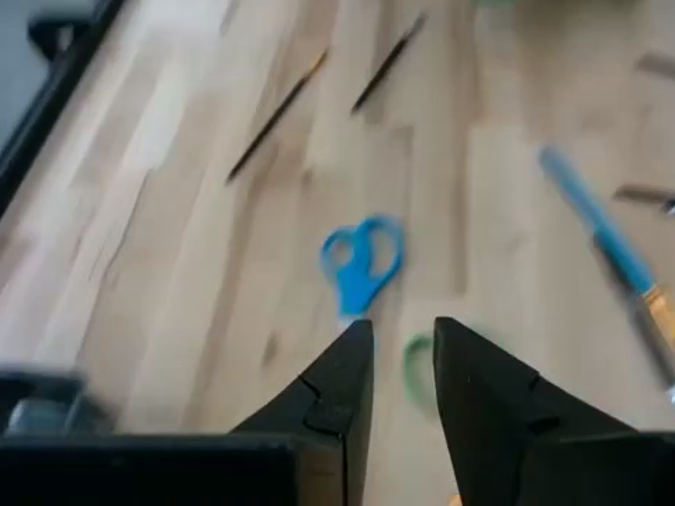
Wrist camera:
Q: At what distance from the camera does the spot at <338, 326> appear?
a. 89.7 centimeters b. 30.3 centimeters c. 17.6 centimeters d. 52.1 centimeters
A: b. 30.3 centimeters
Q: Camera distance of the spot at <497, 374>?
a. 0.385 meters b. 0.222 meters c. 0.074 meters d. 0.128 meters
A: c. 0.074 meters
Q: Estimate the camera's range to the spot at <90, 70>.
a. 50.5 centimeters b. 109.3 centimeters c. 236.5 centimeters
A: a. 50.5 centimeters
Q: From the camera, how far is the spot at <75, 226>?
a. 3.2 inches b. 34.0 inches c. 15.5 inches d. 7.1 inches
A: c. 15.5 inches
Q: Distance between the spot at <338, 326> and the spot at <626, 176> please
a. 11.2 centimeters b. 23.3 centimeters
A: b. 23.3 centimeters
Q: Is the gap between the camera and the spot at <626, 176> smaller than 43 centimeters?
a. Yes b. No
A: a. Yes
